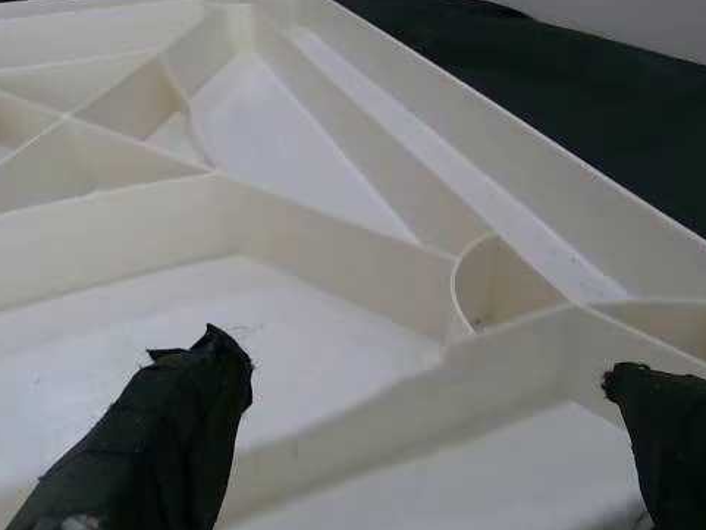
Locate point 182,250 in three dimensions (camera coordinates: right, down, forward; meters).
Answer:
(-0.066, -0.005, 0.238)

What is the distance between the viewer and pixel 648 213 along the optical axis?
19.5cm

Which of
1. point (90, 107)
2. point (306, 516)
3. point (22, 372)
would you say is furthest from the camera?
point (90, 107)

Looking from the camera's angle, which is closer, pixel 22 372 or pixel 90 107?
pixel 22 372

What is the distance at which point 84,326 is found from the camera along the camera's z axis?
0.216 meters

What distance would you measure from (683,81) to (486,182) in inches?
9.02

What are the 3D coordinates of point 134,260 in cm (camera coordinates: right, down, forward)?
(-8.3, -0.1, 23.5)

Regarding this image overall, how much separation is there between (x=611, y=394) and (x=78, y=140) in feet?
0.836

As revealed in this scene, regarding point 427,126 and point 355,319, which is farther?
point 427,126

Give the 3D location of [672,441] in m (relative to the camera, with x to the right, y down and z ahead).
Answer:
(0.044, 0.024, 0.078)

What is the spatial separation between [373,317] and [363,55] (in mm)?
244

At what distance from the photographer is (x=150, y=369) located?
0.289 feet

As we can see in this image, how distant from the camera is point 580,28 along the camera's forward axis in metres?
0.483

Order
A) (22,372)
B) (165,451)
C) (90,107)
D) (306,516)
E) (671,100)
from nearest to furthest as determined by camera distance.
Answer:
(165,451) < (306,516) < (22,372) < (90,107) < (671,100)

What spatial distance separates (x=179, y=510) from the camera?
0.073 m

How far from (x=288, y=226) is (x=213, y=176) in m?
0.035

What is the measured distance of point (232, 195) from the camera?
23.2cm

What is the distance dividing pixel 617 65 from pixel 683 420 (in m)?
0.422

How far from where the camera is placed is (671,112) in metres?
0.362

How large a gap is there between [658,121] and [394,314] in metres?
0.248

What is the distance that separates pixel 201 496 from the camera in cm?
8.1

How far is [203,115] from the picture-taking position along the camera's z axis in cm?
36.5

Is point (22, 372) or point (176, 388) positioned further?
point (22, 372)
